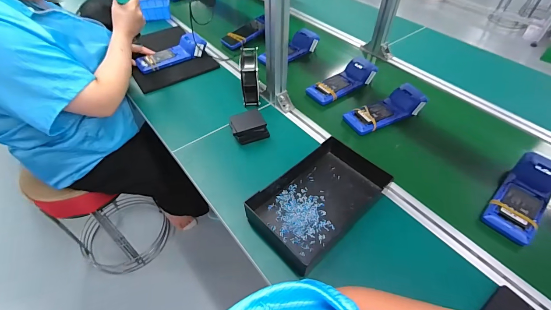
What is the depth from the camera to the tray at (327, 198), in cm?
57.1
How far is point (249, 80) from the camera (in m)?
0.745
